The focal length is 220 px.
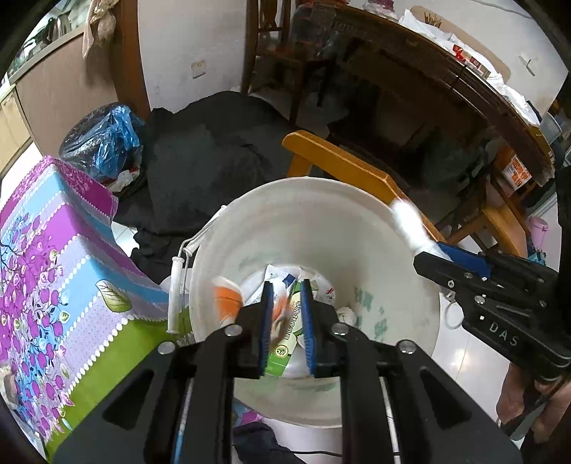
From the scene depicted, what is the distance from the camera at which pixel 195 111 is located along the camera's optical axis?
862 mm

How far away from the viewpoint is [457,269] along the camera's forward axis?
0.113 metres

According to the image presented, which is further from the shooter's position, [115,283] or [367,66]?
[367,66]

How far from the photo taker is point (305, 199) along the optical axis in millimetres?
251

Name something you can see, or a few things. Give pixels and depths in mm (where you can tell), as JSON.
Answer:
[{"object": "orange paper cup", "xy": [228, 299]}, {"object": "white bucket", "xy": [369, 250], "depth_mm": 284}, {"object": "green-labelled packet", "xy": [287, 342], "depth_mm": 314}, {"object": "yellow wooden chair", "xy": [342, 167], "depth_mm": 273}]

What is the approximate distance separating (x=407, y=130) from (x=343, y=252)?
2.585ft

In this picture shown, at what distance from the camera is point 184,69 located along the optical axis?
744mm

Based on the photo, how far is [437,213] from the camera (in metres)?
0.994

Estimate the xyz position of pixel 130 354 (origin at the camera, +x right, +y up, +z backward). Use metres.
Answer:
(-0.140, -0.106, -0.136)

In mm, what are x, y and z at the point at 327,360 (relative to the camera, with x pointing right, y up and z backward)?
(15, -45, -69)

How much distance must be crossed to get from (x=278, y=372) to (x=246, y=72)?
1467 mm

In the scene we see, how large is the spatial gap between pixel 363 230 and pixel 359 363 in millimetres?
228

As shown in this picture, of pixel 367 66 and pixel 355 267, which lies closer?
pixel 355 267

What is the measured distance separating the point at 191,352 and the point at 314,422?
138mm

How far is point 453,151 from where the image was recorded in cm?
81.1

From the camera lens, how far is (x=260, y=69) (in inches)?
43.71

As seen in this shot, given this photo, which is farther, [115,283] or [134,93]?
[134,93]

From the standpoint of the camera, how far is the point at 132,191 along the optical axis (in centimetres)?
72.9
